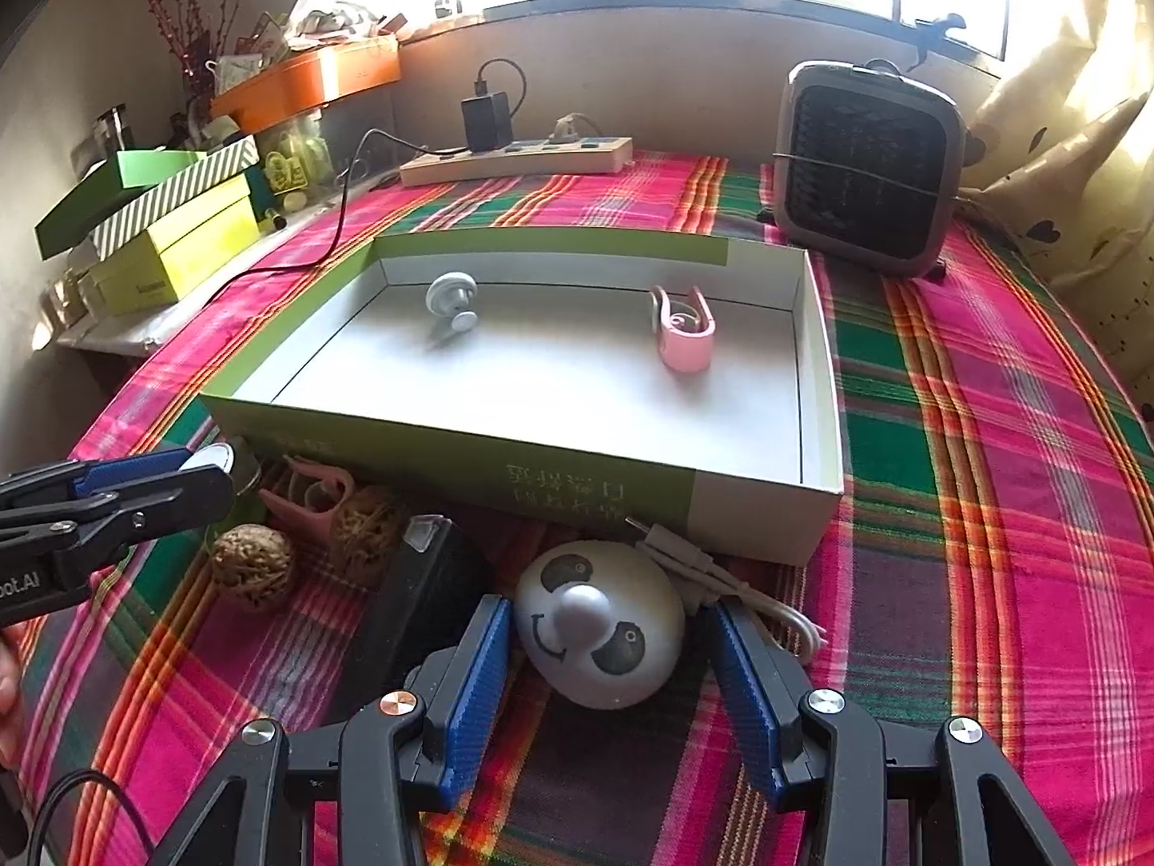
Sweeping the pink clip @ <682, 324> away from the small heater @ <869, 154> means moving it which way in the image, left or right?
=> left
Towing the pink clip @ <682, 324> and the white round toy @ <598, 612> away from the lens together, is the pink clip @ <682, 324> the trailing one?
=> no
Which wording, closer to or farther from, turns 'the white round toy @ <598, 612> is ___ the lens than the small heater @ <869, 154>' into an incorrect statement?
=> farther from
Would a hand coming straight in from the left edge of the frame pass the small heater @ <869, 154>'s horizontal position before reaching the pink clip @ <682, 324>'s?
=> no
